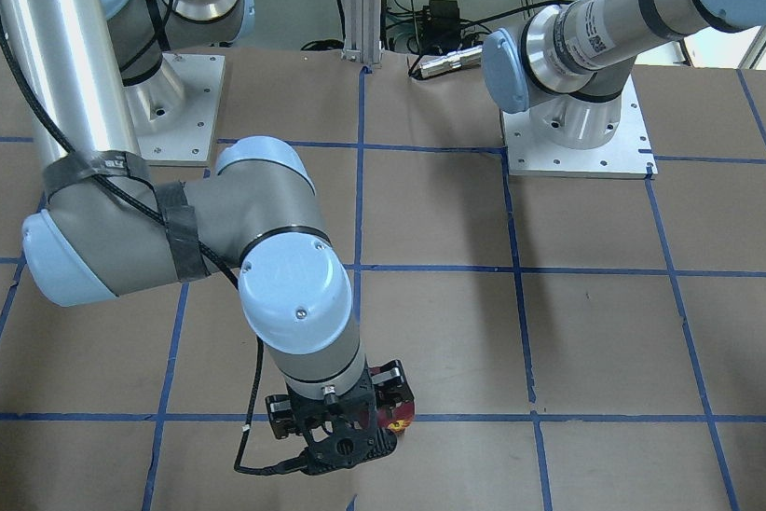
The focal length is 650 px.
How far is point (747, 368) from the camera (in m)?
0.915
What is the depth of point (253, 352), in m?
0.897
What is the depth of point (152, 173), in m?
1.042
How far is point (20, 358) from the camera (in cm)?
87.2
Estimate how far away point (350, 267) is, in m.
0.972
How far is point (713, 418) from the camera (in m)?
0.874
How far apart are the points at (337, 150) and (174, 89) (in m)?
0.281
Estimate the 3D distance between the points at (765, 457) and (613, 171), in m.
0.502
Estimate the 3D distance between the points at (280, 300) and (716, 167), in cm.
93.8
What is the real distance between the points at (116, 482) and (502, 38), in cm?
77.0
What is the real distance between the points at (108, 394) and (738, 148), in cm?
108.8
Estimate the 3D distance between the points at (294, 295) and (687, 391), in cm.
66.1
